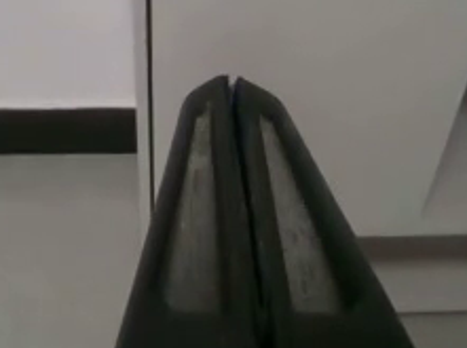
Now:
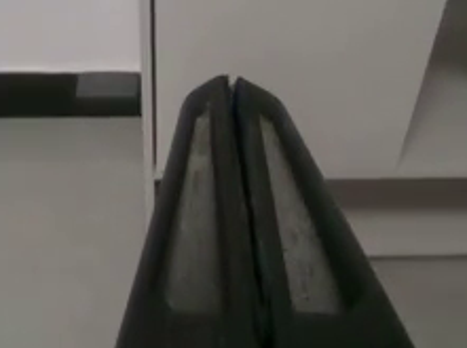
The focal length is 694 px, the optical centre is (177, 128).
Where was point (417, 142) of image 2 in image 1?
[442, 193]
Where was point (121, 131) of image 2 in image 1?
[116, 169]
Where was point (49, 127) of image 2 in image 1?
[38, 167]
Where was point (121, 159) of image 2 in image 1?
[116, 199]
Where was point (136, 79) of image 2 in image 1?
[131, 114]
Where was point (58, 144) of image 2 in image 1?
[47, 186]
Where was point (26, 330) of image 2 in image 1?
out of view
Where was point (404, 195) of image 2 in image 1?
[422, 245]
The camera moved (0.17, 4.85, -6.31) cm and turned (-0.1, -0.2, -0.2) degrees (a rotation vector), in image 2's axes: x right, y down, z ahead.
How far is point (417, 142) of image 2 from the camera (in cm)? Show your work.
In image 1: (442, 193)
Lens distortion: small
Without the rotation = (442, 193) rotated by (0.1, 0.2, 0.2) degrees = (445, 193)
Disparity in y = 193 - 142 = 51 px
Pixels from centre = 193 - 128 = 65 px
Depth = (focal length · move down - pixels from centre · move ahead) / disparity = (694 · 4.85 - 65 · (-6.31)) / 51 = (3365.9 - (-410.15)) / 51 = 3776.05 / 51 = 74.0 cm
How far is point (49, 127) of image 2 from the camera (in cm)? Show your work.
In image 1: (38, 167)
Lens distortion: small
Without the rotation = (38, 167) rotated by (0.1, 0.2, 0.2) degrees = (40, 165)
Disparity in y = 165 - 127 = 38 px
Pixels from centre = 165 - 128 = 37 px
Depth = (focal length · move down - pixels from centre · move ahead) / disparity = (694 · 4.85 - 37 · (-6.31)) / 38 = (3365.9 - (-233.47)) / 38 = 3599.37 / 38 = 94.7 cm
